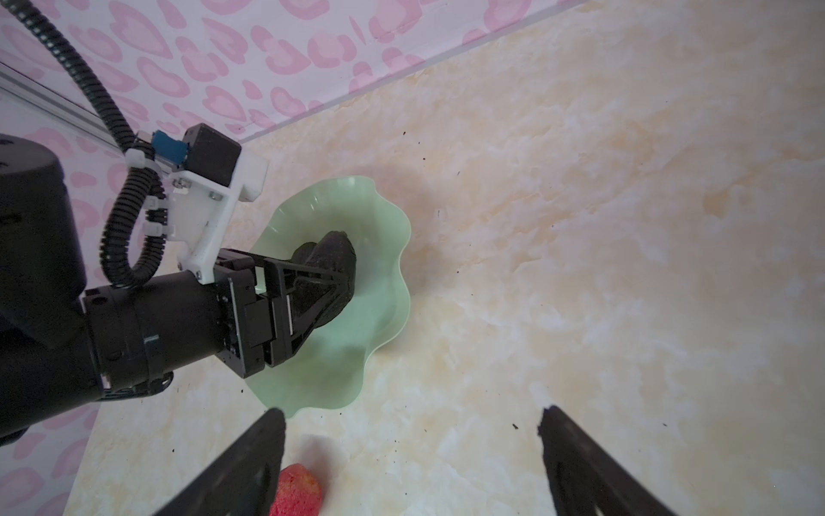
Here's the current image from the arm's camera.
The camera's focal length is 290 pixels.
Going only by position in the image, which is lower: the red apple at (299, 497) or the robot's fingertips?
The red apple at (299, 497)
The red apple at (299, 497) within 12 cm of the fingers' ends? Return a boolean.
False
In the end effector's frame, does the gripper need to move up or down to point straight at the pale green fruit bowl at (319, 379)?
down
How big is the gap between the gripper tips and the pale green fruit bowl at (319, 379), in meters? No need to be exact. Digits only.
0.22
